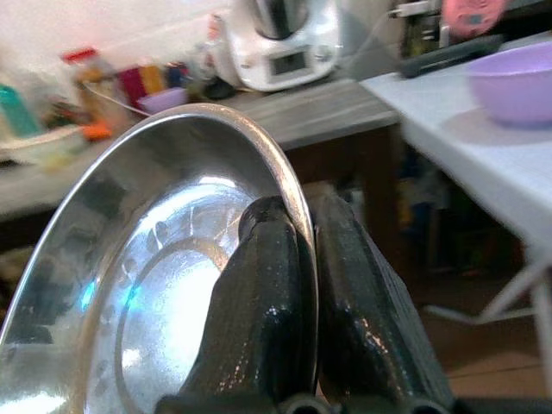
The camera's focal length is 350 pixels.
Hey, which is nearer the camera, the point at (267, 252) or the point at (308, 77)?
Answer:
The point at (267, 252).
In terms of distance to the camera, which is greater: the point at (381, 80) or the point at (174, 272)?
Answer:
The point at (381, 80).
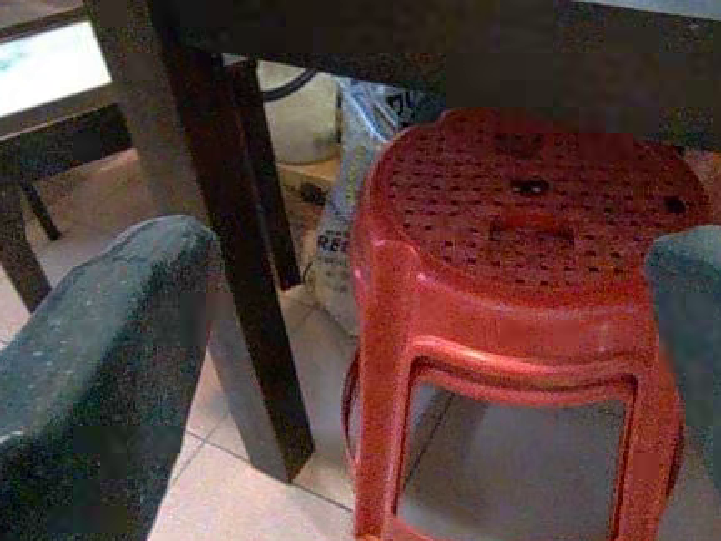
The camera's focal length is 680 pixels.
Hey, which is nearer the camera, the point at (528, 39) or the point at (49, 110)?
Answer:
The point at (528, 39).
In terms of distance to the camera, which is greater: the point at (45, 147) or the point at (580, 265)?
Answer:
The point at (45, 147).
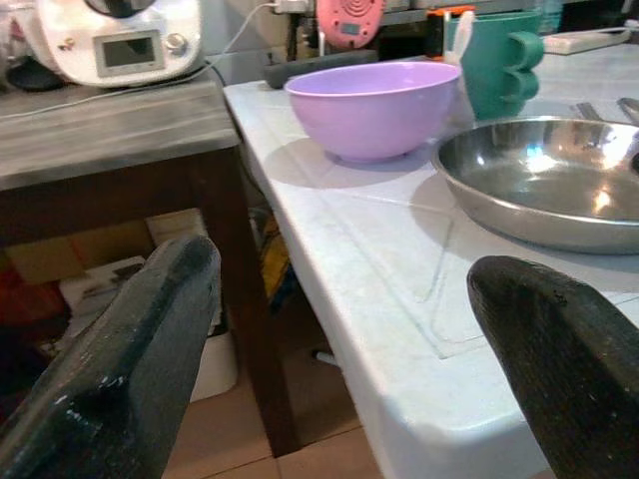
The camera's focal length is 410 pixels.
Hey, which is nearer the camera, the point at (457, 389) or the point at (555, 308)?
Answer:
The point at (555, 308).
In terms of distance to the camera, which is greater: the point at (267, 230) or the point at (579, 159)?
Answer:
The point at (267, 230).
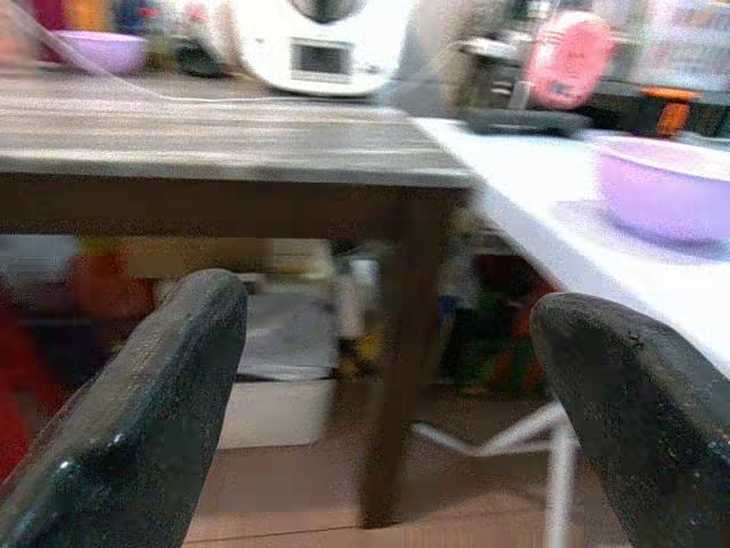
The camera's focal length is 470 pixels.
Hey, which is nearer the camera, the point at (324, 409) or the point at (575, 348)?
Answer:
The point at (575, 348).
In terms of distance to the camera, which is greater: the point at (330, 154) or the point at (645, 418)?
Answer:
The point at (330, 154).
